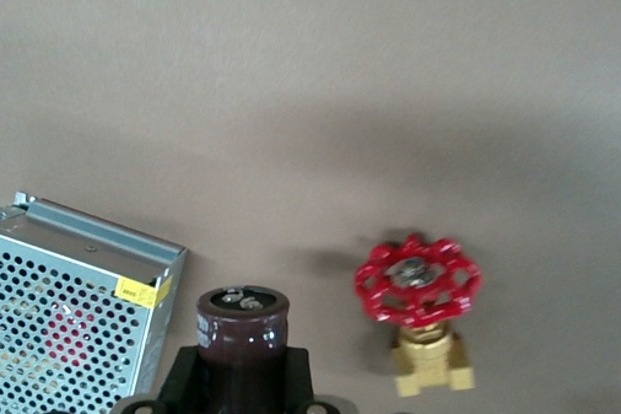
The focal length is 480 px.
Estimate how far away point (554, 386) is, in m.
0.23
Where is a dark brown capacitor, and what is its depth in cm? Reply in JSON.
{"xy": [241, 320], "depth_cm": 14.2}
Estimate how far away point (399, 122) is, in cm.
21.6
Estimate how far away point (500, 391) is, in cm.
23.9
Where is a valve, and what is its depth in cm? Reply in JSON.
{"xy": [412, 285], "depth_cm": 19.5}
